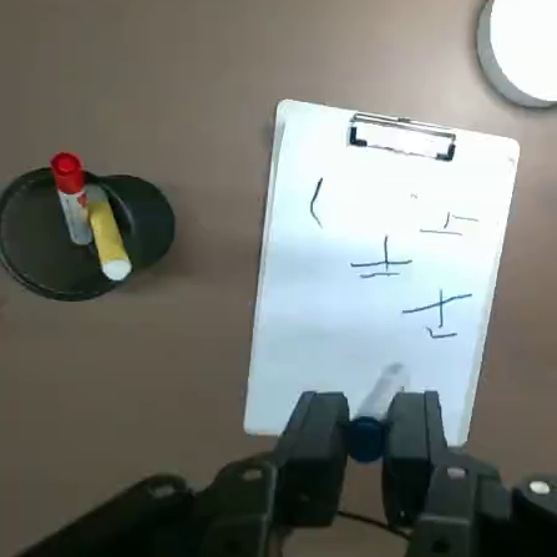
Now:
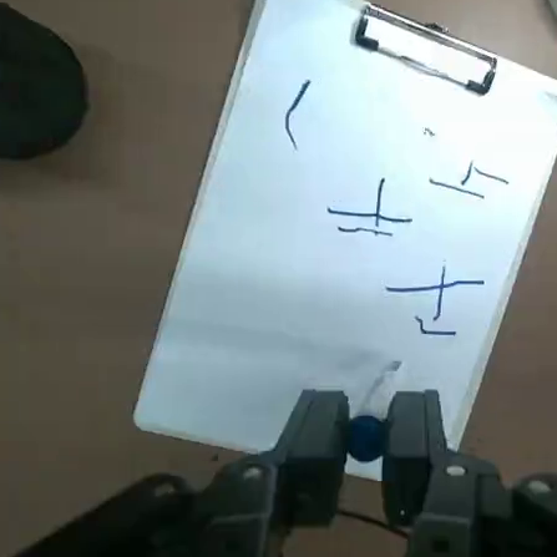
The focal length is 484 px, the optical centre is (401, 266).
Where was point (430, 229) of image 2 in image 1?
[426, 264]
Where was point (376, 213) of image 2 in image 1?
[385, 261]
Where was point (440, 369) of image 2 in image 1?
[447, 365]
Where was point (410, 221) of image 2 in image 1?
[411, 261]
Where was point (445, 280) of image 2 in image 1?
[443, 298]
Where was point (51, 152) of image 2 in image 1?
[157, 261]
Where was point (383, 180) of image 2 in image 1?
[386, 236]
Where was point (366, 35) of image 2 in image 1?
[357, 138]
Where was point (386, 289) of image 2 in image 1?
[402, 312]
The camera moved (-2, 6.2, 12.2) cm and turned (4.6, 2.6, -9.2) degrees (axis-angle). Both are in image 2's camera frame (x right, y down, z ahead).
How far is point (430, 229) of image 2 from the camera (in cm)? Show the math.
Same point in image 1: (426, 264)
Lens distortion: small
Corrected for the turn = (426, 264) rotated by (-4.6, -2.6, 9.2) degrees = (401, 305)
Parallax in y = 305 - 229 = 76 px
Pixels from centre = 305 - 266 = 39 px
Depth = (focal length * move down - pixels from centre * move ahead) / parallax = (484 * 6.2 - 39 * 12.2) / 76 = (3000.8 - 475.8) / 76 = 2525 / 76 = 33.2 cm
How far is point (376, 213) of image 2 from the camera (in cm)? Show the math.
Same point in image 1: (385, 261)
Lens distortion: small
Corrected for the turn = (385, 261) rotated by (-4.6, -2.6, 9.2) degrees = (361, 296)
Parallax in y = 296 - 213 = 83 px
Pixels from centre = 296 - 266 = 30 px
Depth = (focal length * move down - pixels from centre * move ahead) / parallax = (484 * 6.2 - 30 * 12.2) / 83 = (3000.8 - 366) / 83 = 2634.8 / 83 = 31.7 cm
